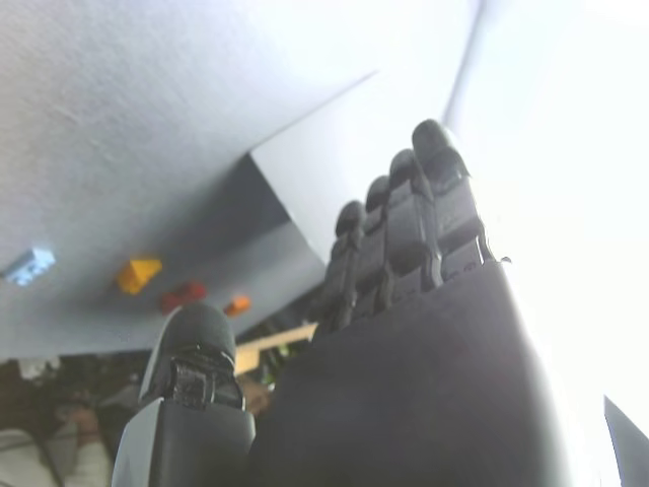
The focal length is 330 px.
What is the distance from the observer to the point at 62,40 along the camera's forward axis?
15.0cm

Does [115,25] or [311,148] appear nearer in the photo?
[115,25]

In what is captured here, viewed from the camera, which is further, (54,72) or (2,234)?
(2,234)

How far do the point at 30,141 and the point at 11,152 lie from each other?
1.2 centimetres

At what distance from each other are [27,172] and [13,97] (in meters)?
0.053

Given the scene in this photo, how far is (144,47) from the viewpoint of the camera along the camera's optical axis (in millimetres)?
174

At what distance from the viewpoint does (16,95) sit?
159 millimetres

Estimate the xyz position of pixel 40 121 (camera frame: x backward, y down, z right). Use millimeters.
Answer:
(-174, -74, -165)

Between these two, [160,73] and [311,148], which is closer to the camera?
[160,73]

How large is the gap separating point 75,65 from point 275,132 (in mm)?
147

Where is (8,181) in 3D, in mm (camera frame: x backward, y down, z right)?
(-192, -46, -200)

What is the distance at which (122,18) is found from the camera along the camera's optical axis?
0.157 metres

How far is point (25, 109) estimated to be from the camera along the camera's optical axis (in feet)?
0.543

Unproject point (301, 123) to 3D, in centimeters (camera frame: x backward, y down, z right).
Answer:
(-29.2, -11.9, -4.0)

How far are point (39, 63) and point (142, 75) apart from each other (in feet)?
0.153

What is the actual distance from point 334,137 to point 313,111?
0.032 meters

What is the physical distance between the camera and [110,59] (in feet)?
0.557

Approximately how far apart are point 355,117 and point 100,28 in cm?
18.4

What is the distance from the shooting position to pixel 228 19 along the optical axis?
18.8 centimetres

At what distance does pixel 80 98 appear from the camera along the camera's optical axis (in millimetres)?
177

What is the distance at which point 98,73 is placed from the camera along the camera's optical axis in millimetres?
172
